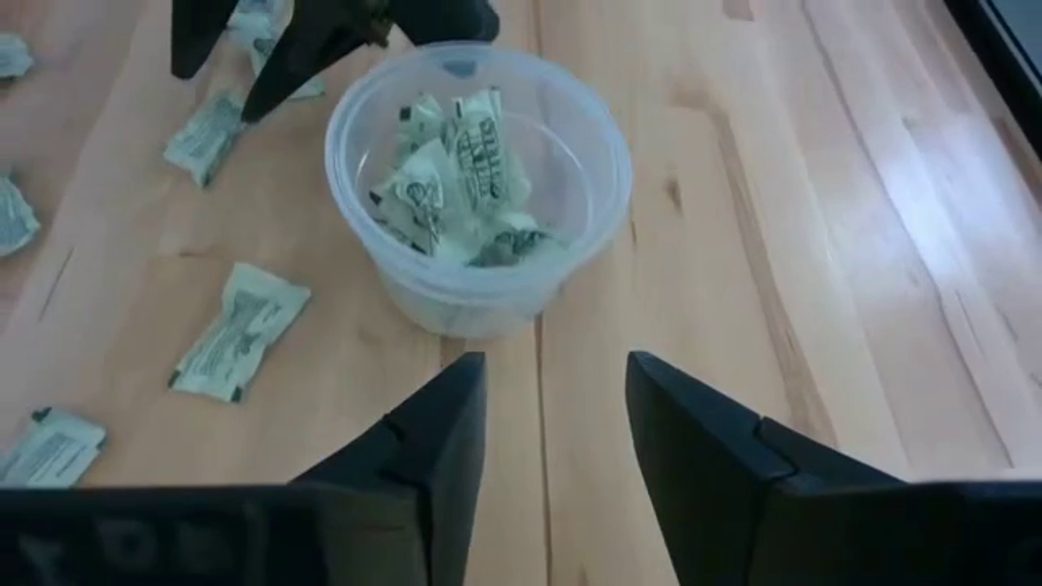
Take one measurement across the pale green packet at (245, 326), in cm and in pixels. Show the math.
True size ≈ 5.6 cm
Edges: (206, 395), (274, 276)
Apparent size = √((274 - 206)² + (395 - 276)²) = 137 px
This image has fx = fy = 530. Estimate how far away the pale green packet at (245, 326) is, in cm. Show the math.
Distance from the camera = focal length · true size / apparent size = 530 · 5.6 / 137 = 21.7 cm
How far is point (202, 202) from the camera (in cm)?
25.4
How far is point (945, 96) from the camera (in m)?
0.379
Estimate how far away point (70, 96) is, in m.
0.270
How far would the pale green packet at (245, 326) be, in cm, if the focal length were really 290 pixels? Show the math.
Distance from the camera = focal length · true size / apparent size = 290 · 5.6 / 137 = 11.9 cm
